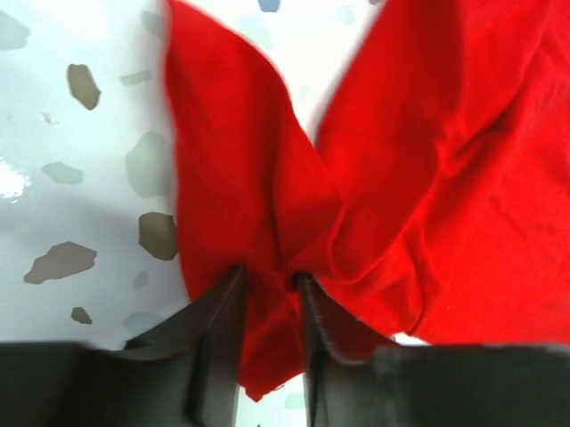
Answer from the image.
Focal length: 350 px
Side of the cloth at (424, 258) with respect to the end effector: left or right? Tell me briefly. To grasp the cloth at (424, 258), the jaws have to slide right.
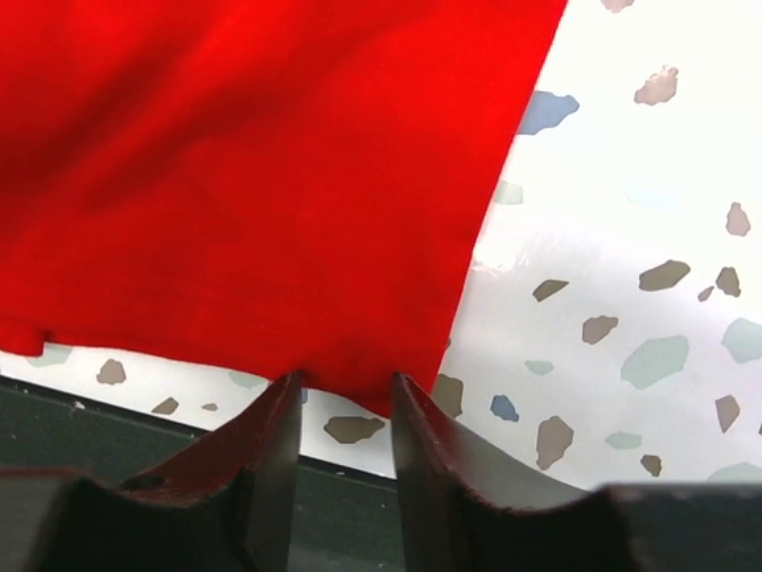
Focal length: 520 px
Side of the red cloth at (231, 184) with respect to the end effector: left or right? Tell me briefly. To grasp the red cloth at (231, 184), the jaws have to slide left.
